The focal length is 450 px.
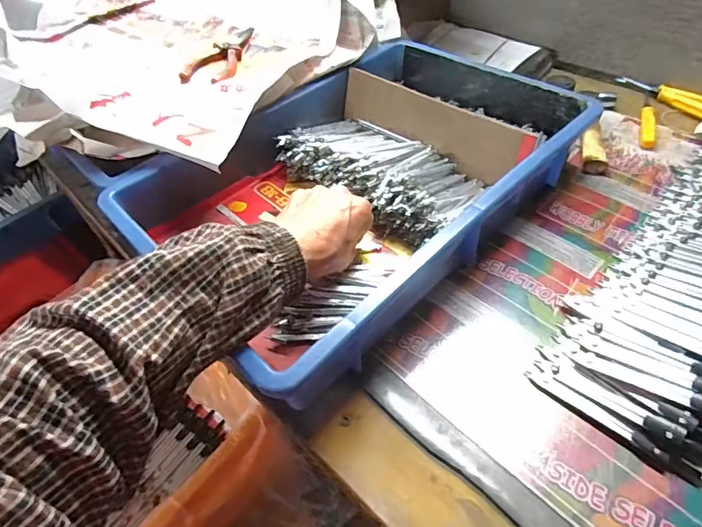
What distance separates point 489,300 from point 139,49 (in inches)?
19.57

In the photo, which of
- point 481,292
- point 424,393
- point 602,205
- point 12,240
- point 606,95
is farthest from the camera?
point 12,240

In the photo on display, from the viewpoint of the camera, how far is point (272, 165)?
21.29 inches

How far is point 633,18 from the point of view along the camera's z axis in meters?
0.570

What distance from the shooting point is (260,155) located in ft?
1.721

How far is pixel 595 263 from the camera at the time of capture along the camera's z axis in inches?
16.49

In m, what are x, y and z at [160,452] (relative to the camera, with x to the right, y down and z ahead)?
(-0.275, 0.271, 0.666)

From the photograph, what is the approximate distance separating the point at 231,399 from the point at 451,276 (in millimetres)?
287

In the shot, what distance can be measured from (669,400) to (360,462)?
0.217m

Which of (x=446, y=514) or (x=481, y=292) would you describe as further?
(x=481, y=292)

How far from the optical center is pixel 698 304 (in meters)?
0.357

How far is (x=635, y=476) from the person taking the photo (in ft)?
1.001

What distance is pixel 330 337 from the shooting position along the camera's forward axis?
0.301 metres

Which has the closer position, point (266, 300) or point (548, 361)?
point (266, 300)

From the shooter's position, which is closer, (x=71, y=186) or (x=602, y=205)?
(x=602, y=205)

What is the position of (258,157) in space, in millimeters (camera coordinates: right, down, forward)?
(-109, -125, 525)

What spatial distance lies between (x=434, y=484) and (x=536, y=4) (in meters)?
0.662

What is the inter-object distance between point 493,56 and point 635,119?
0.667 ft

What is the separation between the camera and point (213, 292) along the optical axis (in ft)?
0.921

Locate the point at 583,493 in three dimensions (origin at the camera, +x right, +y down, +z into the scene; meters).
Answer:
(0.151, 0.148, 0.302)

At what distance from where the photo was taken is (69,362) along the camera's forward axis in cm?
22.2

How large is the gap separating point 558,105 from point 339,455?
0.412 metres

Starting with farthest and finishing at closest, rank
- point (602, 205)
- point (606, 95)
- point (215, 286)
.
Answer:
point (606, 95), point (602, 205), point (215, 286)
